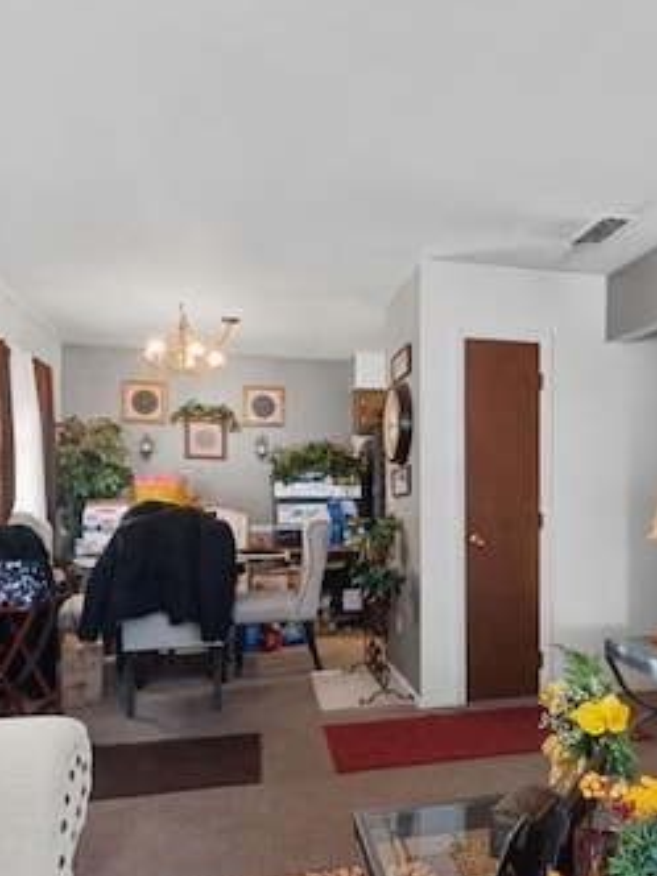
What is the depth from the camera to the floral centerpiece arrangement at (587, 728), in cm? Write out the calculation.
Opposite edges: (570, 648), (577, 789)
Real span across the line of sight ~ 26.5 cm
Span in pixels = sqrt((577 - 570)**2 + (789 - 648)**2) = 141 px
Focal length ~ 640 px
Depth = focal length * real span / span in pixels = 640 * 26.5 / 141 = 120.3 cm
